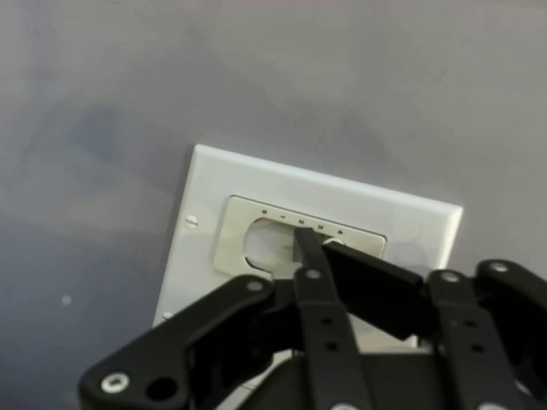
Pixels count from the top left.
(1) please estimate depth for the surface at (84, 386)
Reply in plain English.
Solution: The camera is separated from the surface at (84, 386) by 3.1 in.
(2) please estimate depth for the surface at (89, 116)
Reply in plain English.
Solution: The camera is separated from the surface at (89, 116) by 8.0 in.
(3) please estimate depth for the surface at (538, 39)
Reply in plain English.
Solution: The camera is separated from the surface at (538, 39) by 6.3 in.
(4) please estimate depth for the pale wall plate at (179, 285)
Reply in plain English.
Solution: The camera is separated from the pale wall plate at (179, 285) by 7.5 in.
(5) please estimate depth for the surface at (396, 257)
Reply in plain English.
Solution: The camera is separated from the surface at (396, 257) by 6.6 in.
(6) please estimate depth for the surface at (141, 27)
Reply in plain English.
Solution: The camera is separated from the surface at (141, 27) by 7.7 in.
